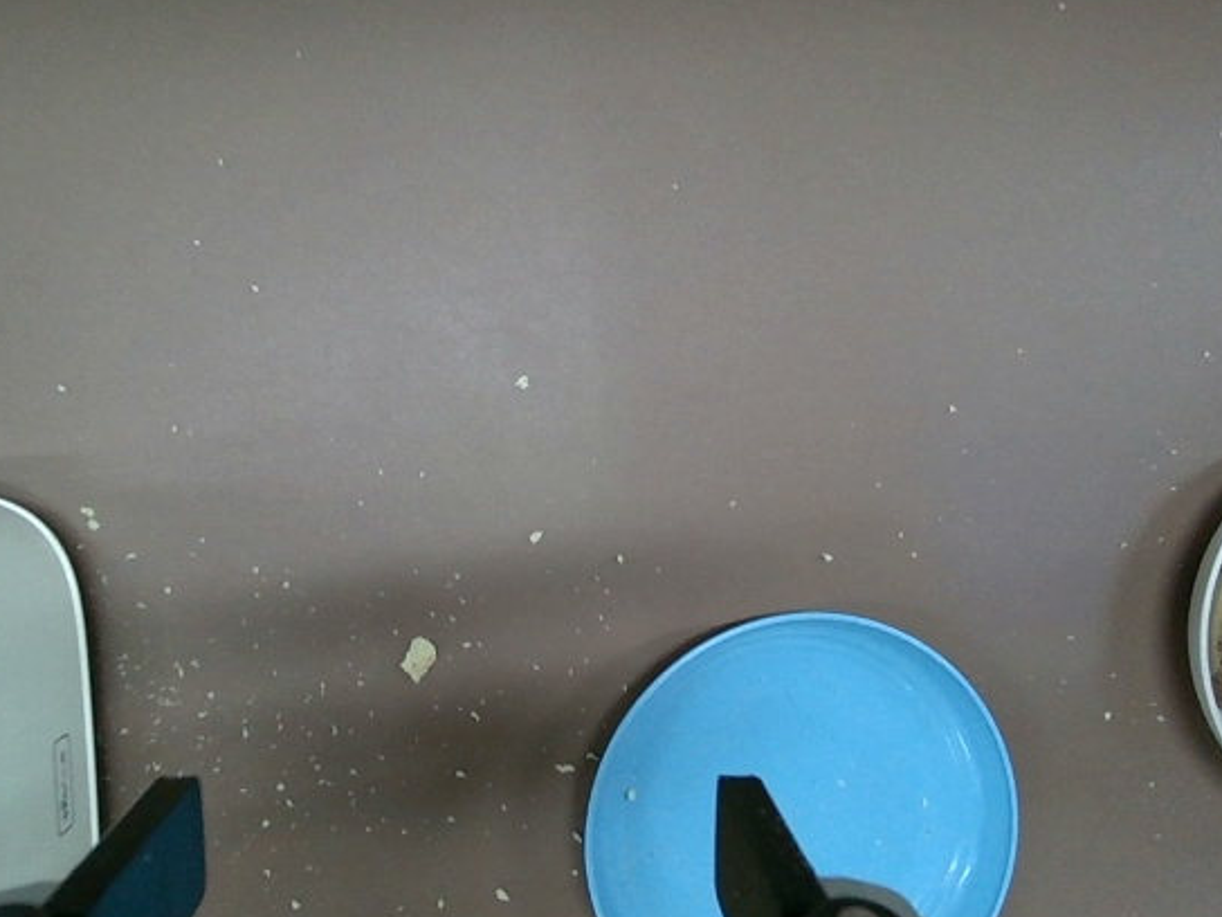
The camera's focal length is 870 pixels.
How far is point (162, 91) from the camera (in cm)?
37.4
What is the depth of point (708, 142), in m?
0.394
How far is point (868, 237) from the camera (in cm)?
40.2
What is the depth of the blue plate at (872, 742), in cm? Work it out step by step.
Actual size ≈ 19.6 cm
Edges: (587, 824), (1010, 768)
Size in pixels = sqrt((1010 - 587)^2 + (824 - 768)^2) = 427 px
Depth = focal length * actual size / size in pixels = 870 * 19.6 / 427 = 39.9 cm
